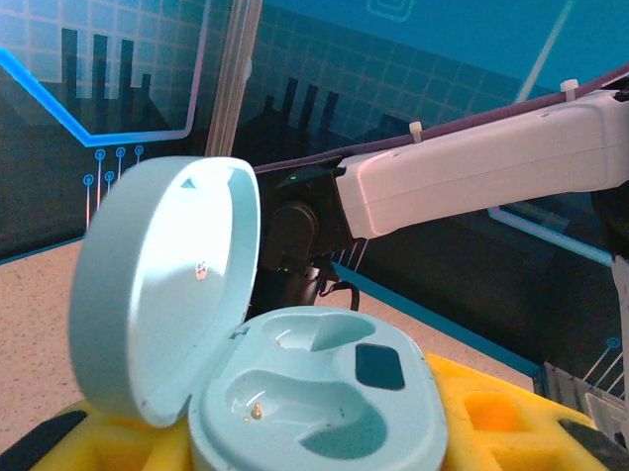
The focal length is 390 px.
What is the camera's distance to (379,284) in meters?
0.755

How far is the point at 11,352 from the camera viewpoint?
394 millimetres

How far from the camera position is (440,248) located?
27.06 inches

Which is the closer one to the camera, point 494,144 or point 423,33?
point 494,144

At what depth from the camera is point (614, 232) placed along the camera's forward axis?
0.279m

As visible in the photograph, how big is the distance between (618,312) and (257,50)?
76.1 cm

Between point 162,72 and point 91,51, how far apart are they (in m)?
0.127

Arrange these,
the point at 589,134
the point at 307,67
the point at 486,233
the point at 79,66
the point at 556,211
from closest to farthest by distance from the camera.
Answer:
the point at 589,134, the point at 79,66, the point at 556,211, the point at 486,233, the point at 307,67

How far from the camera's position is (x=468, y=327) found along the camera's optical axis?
27.68 inches

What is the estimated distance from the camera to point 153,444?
0.062m

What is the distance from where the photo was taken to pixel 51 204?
0.553 metres

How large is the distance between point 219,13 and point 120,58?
8.53 inches

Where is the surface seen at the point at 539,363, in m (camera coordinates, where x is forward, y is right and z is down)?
(0.665, 0.391, 0.223)

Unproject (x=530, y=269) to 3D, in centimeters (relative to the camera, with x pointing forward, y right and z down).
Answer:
(63.2, 35.6, 5.6)

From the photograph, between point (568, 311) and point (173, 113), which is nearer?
point (568, 311)

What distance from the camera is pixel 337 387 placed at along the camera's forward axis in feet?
0.230

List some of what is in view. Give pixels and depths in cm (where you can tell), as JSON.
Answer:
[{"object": "light blue charging case", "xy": [324, 393], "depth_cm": 7.0}, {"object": "lid", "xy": [165, 284]}]

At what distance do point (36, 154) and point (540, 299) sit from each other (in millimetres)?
787
